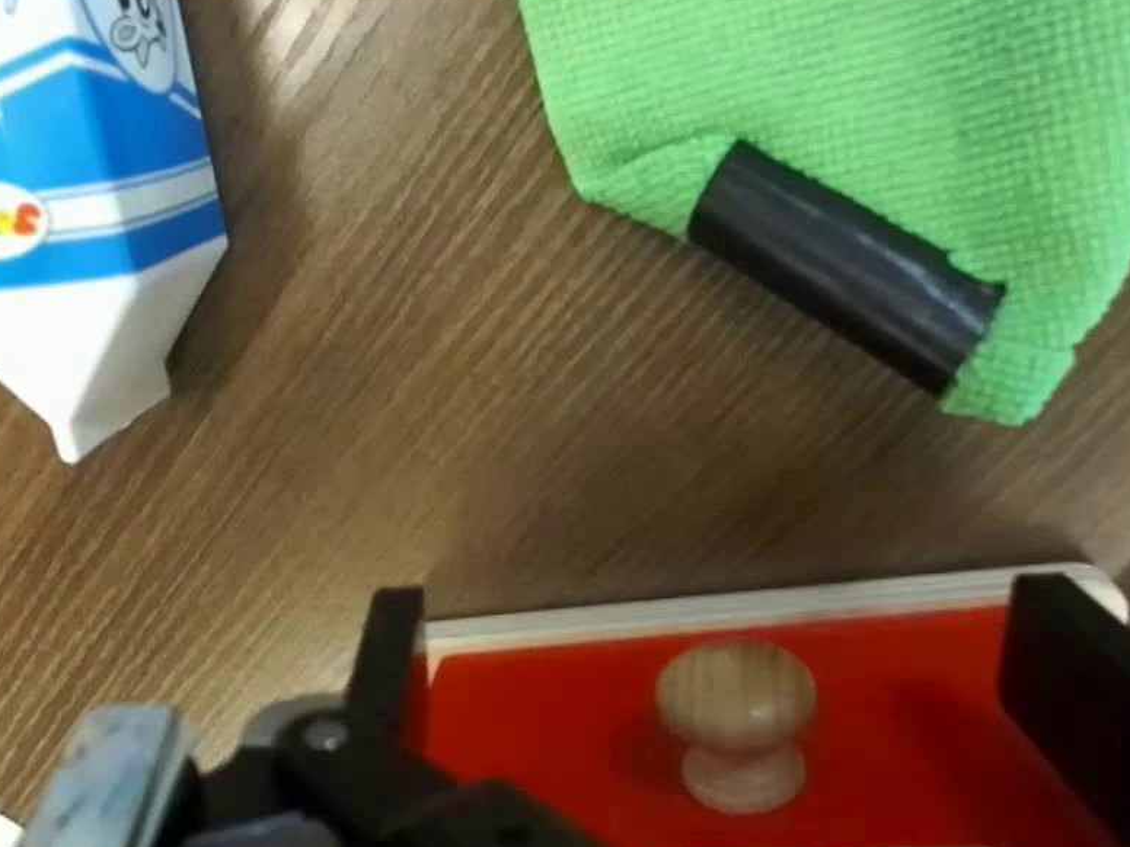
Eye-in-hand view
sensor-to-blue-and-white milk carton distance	6 inches.
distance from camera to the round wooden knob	6 inches.
